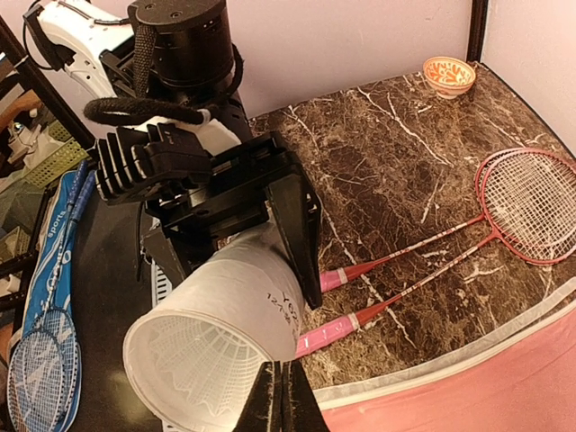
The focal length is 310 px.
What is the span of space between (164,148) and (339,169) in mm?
448

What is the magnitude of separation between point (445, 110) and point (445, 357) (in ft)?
1.544

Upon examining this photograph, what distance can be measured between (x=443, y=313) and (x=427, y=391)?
107mm

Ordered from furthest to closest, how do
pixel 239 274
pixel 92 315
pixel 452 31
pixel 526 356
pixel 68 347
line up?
pixel 452 31, pixel 92 315, pixel 68 347, pixel 526 356, pixel 239 274

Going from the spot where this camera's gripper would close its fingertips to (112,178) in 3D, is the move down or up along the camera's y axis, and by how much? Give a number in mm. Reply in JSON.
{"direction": "up", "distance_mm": 66}

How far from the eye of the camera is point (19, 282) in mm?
588

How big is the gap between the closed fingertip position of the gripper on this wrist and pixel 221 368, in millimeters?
48

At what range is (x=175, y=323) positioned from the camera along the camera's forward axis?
12.2cm

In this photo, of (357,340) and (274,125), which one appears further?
(274,125)

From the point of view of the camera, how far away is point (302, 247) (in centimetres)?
16.6

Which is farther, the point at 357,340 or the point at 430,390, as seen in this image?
the point at 357,340

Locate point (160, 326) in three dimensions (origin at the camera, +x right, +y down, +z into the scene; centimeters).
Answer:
(-4.8, 4.4, 11.3)

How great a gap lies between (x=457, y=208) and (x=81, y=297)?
702 mm

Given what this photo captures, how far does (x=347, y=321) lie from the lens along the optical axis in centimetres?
36.8

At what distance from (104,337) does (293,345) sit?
487mm

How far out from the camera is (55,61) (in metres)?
0.318

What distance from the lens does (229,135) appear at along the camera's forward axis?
0.175m

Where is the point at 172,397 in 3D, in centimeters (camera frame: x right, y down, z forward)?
(-4.6, 7.8, 11.2)

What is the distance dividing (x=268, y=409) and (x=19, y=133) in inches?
50.44

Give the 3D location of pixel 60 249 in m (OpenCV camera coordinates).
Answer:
(-0.486, 0.073, 0.565)

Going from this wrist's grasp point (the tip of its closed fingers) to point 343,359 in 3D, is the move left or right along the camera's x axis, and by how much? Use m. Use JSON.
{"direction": "right", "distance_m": 0.082}

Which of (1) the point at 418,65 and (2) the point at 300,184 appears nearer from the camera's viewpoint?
(2) the point at 300,184

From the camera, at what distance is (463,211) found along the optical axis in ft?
1.397

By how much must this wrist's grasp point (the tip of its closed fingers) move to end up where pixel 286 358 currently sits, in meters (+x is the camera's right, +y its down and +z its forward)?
(0.002, 0.000, 0.012)

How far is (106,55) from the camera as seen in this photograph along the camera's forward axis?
227mm

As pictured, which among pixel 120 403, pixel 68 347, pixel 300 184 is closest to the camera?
pixel 300 184

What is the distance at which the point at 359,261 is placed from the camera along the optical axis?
43.0cm
